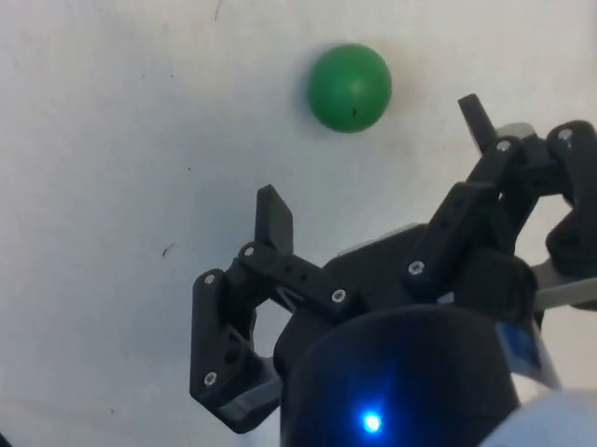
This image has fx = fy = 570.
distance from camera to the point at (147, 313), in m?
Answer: About 0.439 m.
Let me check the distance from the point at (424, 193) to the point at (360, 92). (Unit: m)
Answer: About 0.108 m.
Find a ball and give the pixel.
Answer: (350, 88)
